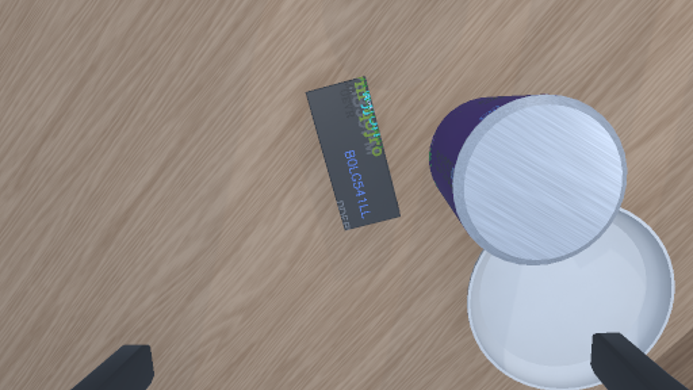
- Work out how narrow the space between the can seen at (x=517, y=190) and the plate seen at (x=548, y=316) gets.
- About 0.4 cm
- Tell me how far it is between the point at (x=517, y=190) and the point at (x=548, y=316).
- About 16.2 cm
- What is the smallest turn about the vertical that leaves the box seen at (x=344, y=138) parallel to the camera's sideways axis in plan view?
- About 75°
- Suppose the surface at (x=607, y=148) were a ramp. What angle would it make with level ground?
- About 1°
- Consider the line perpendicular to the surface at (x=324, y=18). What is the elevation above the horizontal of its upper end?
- About 90°
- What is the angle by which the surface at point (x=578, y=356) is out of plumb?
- About 88°
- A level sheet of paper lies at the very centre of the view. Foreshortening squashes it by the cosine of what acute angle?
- About 12°
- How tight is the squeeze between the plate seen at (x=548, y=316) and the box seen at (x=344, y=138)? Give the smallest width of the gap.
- About 5.8 cm
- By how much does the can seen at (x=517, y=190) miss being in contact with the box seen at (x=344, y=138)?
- About 2.5 cm
